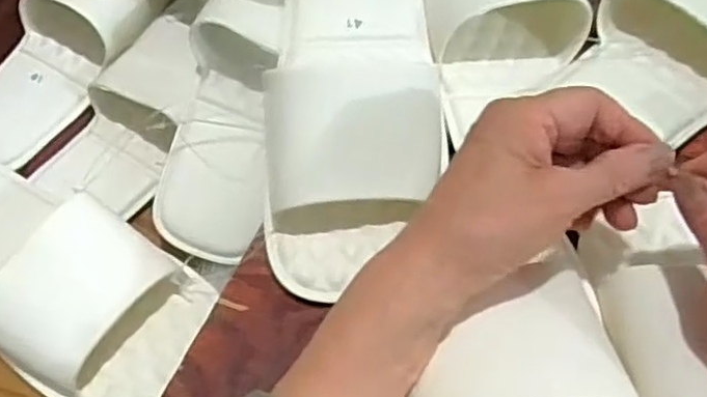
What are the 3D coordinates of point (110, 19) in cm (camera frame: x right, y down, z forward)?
(-17.5, -12.9, 51.5)

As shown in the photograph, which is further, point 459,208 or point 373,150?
point 373,150

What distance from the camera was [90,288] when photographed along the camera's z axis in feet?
1.32

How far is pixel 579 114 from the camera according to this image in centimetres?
32.1

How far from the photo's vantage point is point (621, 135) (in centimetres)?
32.8

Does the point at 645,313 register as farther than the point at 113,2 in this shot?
No

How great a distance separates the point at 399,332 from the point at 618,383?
0.09 metres

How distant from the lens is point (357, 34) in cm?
43.7

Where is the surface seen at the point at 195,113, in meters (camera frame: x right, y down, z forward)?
(-0.102, -0.055, 0.465)

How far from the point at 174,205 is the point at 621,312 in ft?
0.87

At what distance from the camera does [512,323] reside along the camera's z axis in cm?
32.3

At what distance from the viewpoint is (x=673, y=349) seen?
12.64 inches

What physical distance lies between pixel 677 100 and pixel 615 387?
217 mm

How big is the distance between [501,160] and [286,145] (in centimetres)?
11.9

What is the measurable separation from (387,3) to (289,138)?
0.13 metres

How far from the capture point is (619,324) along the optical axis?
353 millimetres

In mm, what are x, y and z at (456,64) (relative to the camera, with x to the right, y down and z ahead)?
(64, -83, 453)

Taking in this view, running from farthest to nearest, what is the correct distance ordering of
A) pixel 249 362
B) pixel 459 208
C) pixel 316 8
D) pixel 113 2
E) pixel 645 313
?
pixel 113 2
pixel 316 8
pixel 249 362
pixel 645 313
pixel 459 208

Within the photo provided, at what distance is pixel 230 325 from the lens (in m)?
0.39

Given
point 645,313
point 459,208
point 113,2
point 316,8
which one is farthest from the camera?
point 113,2

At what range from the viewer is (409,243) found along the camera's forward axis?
1.006ft

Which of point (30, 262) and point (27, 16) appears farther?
point (27, 16)

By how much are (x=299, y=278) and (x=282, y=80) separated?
0.345 ft
